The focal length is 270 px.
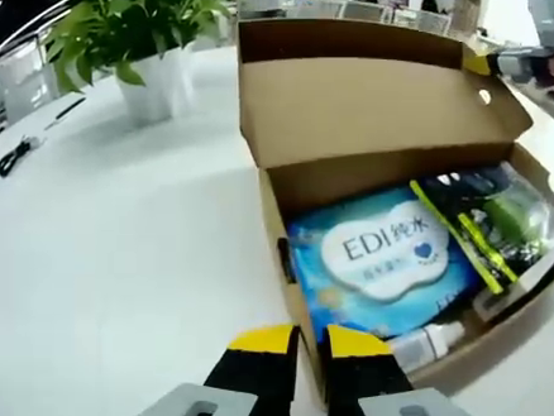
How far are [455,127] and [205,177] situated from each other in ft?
0.951

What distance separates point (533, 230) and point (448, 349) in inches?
5.28

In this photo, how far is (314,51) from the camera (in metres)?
0.248

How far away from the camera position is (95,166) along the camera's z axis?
0.364 meters

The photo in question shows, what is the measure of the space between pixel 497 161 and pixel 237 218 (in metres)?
0.304

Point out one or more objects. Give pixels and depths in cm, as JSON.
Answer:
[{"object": "potted green plant", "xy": [146, 22], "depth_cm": 29.7}, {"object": "wide white tabletop", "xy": [82, 249], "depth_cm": 25.2}, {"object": "white bottle", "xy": [426, 345], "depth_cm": 14.4}]

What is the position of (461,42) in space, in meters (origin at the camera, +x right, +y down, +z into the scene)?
(0.236, -0.222, 0.240)

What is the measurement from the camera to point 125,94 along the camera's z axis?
15.58 inches

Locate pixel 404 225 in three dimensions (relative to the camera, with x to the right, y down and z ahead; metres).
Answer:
(0.104, 0.015, 0.203)

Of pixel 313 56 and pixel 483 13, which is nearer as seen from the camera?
pixel 313 56

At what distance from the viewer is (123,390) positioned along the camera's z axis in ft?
0.508

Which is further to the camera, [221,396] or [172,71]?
[172,71]

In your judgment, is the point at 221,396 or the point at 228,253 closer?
the point at 221,396

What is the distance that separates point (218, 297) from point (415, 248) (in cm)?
16.7

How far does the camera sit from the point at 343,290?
0.182 meters

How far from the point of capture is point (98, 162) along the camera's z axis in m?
0.370

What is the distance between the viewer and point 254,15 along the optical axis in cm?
208.9

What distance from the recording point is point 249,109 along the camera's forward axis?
0.208 meters
